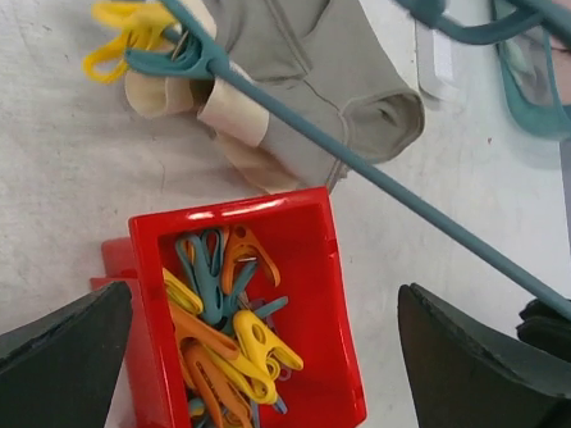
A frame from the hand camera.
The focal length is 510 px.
Considering the red clothespin bin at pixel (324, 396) and the yellow clip at pixel (257, 341), the one nearest the gripper tips turns out to be the yellow clip.
